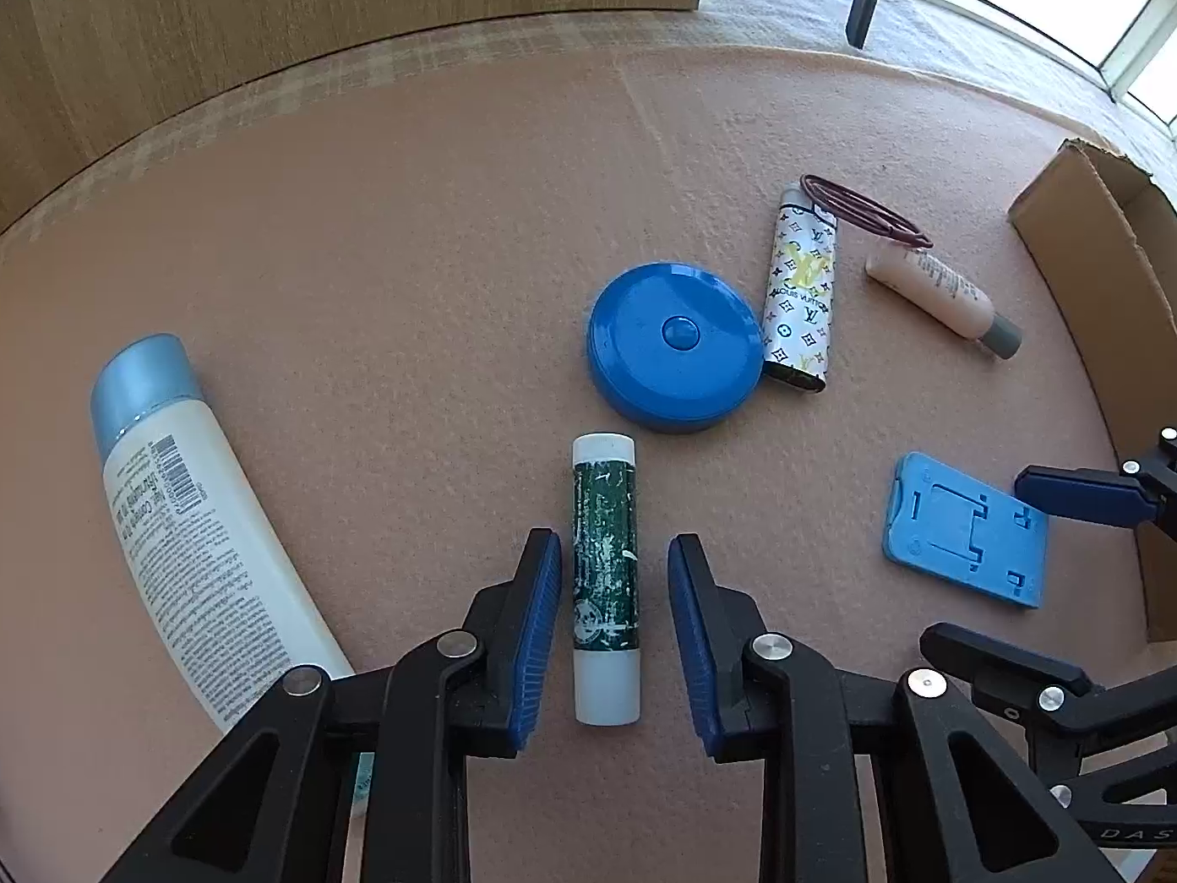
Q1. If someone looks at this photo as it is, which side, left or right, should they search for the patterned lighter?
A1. Right.

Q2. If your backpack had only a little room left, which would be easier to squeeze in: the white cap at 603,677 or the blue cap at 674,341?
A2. The white cap.

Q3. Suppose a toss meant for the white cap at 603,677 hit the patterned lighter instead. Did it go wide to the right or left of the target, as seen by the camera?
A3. Right.

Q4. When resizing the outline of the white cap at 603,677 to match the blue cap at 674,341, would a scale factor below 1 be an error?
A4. Yes.

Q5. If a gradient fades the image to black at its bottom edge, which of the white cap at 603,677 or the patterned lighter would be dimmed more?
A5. The white cap.

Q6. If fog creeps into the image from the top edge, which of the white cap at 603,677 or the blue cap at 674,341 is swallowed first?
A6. The blue cap.

